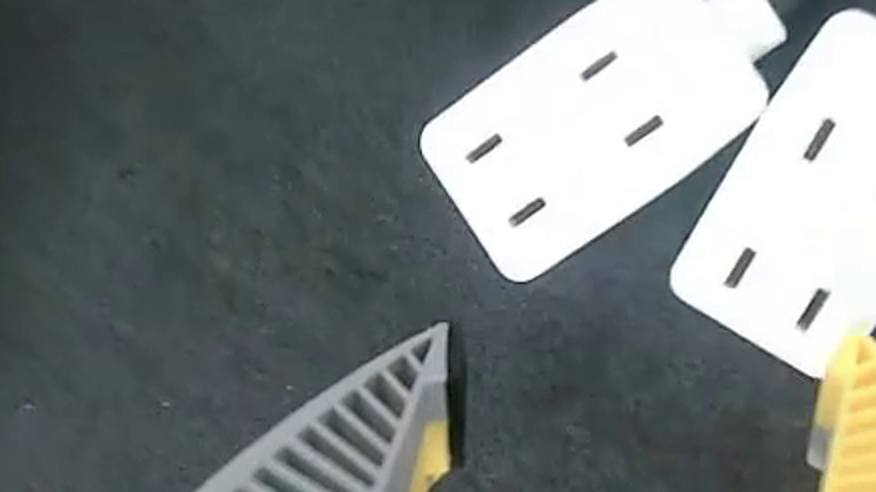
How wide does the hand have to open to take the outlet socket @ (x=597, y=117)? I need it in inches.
1.2 inches.
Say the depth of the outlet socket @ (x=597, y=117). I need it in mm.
133 millimeters.
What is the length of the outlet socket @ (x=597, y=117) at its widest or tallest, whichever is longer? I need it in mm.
54 millimeters.
